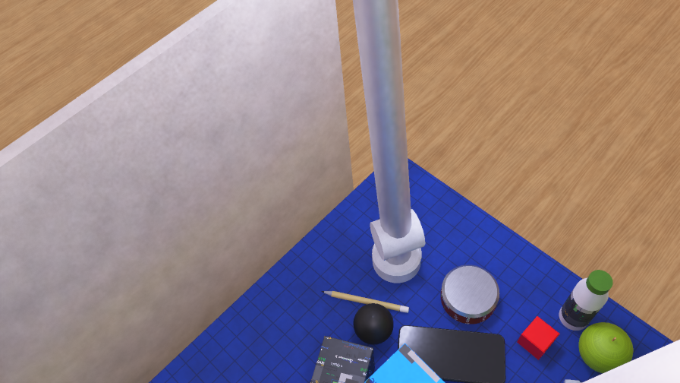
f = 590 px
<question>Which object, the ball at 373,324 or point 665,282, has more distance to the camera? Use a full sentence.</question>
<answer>Ranking the ball at 373,324 and point 665,282 by depth, the farther comes out as point 665,282.</answer>
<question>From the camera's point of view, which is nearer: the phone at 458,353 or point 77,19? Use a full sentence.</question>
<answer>In the depth comparison of the phone at 458,353 and point 77,19, the closer one is the phone at 458,353.</answer>
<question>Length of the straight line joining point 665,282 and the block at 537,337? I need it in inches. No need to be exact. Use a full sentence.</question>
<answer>From point 665,282 to the block at 537,337 it is 41 inches.</answer>
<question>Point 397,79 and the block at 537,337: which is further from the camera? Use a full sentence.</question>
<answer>As for point 397,79 and the block at 537,337, the farther away is the block at 537,337.</answer>
